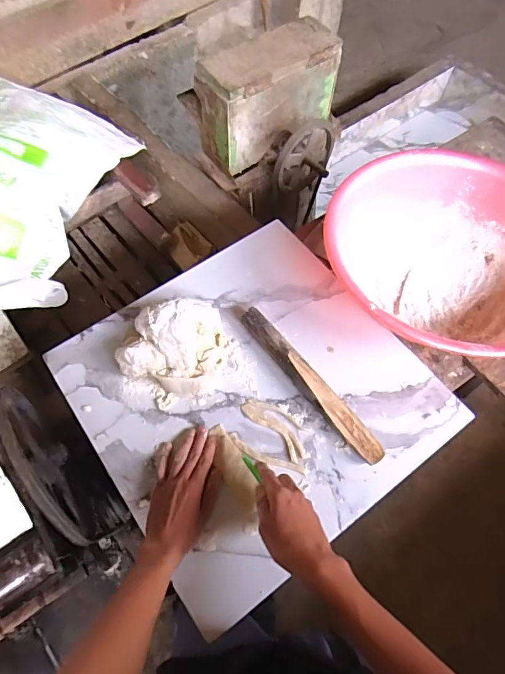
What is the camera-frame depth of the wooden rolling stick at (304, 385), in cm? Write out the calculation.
Edges: (244, 311), (380, 461)
Physical size across the line of sight ≈ 31.2 cm
Apparent size = √((380 − 244)² + (461 − 311)²) = 202 px
Focal length ≈ 450 px
Distance = focal length × physical size ÷ apparent size = 450 × 31.2 ÷ 202 = 69.5 cm
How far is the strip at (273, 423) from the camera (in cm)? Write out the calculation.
Edges: (246, 400), (304, 458)
Physical size across the line of sight ≈ 12.3 cm
Apparent size = √((304 − 246)² + (458 − 400)²) = 82 px
Distance = focal length × physical size ÷ apparent size = 450 × 12.3 ÷ 82 = 67.5 cm
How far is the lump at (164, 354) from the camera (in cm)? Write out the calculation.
Edges: (115, 354), (226, 354)
Physical size across the line of sight ≈ 17.4 cm
Apparent size = 226 − 115 = 111 px
Distance = focal length × physical size ÷ apparent size = 450 × 17.4 ÷ 111 = 70.5 cm
